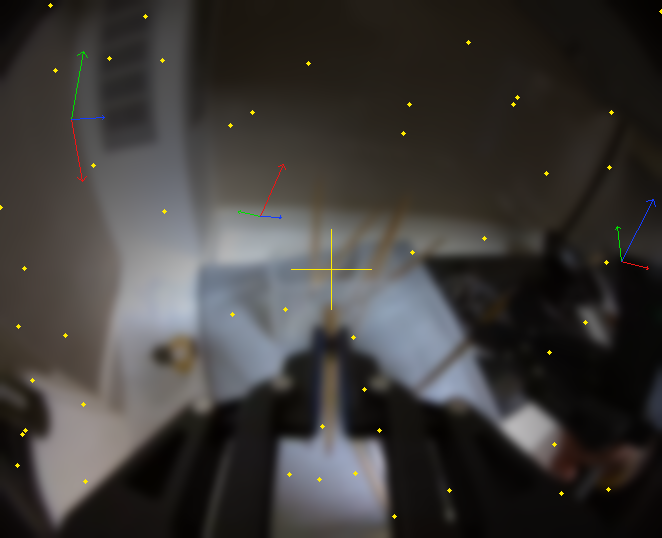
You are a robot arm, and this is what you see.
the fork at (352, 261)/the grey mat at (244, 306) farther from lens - The grey mat
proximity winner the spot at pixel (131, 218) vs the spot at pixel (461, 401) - The spot at pixel (461, 401)
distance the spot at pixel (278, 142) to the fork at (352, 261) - 25.2 cm
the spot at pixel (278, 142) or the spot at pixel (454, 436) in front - The spot at pixel (454, 436)
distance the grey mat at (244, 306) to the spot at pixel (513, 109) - 70.3 cm
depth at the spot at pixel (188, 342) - 32.0 cm
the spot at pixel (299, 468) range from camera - 24.6 cm
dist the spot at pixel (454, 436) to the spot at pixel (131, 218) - 39.1 cm
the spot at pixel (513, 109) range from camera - 38.1 cm
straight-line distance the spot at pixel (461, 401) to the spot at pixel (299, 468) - 28.7 cm
